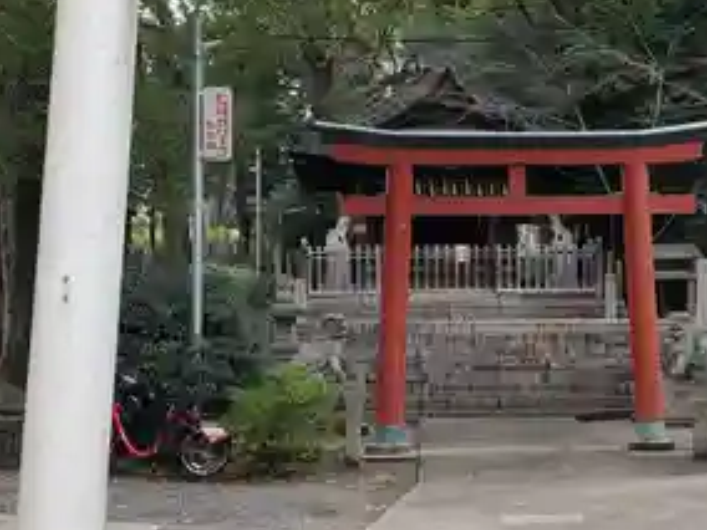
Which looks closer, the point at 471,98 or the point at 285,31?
the point at 285,31

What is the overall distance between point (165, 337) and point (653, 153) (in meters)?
6.99

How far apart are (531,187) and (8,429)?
16341mm

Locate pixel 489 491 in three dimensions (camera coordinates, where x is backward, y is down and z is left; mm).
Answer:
(-13479, 2376, -1428)

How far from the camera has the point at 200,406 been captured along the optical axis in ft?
53.0

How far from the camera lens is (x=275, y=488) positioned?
1460 centimetres

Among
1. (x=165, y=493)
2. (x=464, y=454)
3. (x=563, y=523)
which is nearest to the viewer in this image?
(x=563, y=523)

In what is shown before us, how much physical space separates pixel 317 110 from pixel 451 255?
601cm

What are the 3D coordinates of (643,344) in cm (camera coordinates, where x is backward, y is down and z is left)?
(-1708, 108, -391)

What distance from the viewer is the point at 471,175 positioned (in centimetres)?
2781

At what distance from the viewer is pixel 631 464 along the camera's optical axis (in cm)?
1567

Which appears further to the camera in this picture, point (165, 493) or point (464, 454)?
point (464, 454)

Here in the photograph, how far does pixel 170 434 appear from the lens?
1599 cm

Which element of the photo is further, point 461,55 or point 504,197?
point 461,55

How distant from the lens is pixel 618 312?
2597 centimetres

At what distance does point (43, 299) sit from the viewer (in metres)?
5.89

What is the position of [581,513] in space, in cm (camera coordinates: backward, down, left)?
(-1168, 229, -209)

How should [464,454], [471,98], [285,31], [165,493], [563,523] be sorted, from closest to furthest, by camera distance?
[563,523]
[165,493]
[464,454]
[285,31]
[471,98]

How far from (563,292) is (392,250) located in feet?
35.6

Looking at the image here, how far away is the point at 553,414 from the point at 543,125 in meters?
9.14

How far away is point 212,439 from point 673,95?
15.8 metres

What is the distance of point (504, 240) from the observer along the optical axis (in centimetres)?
3232

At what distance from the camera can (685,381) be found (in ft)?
75.3
